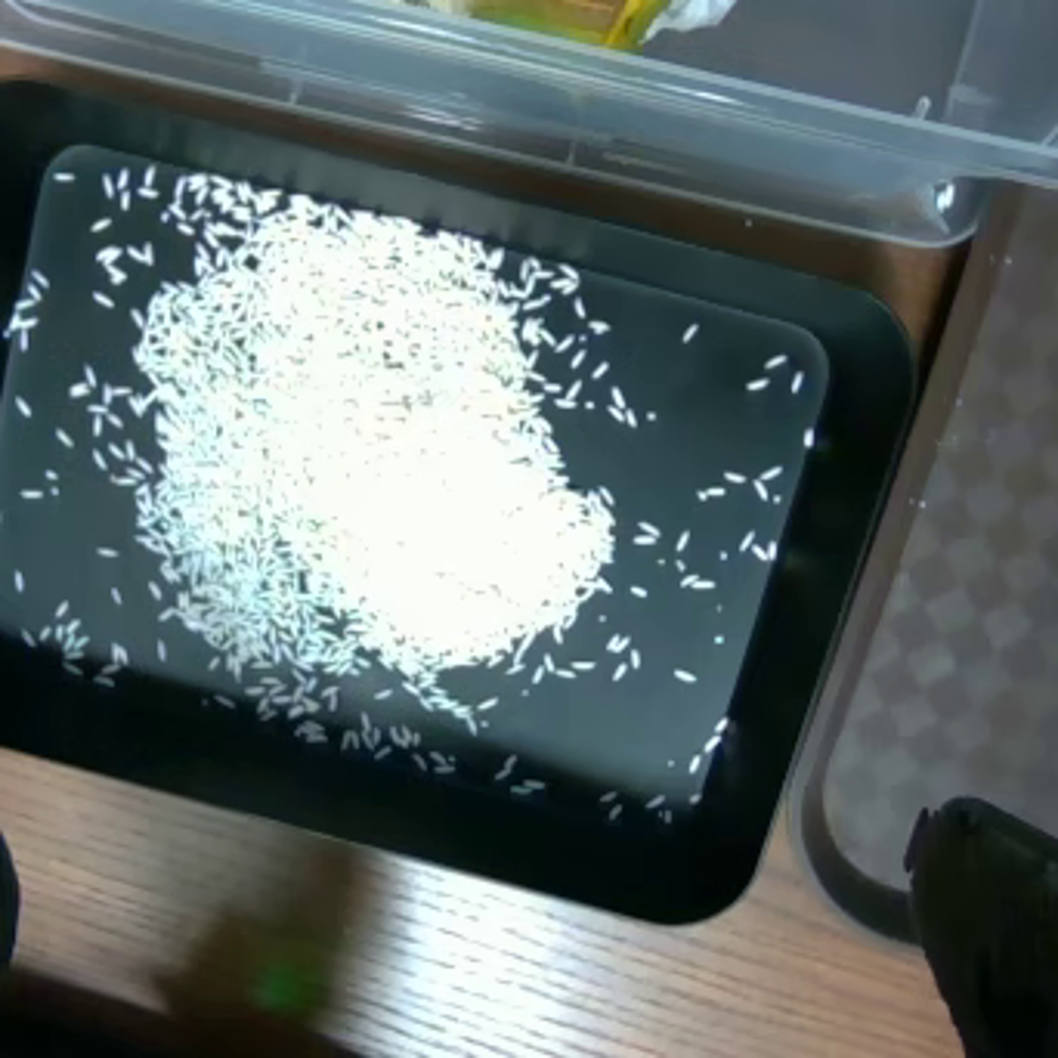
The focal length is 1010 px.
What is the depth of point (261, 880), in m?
0.338
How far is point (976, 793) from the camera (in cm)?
31.7
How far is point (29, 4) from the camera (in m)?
0.298
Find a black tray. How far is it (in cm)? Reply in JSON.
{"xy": [654, 867], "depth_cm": 31.3}
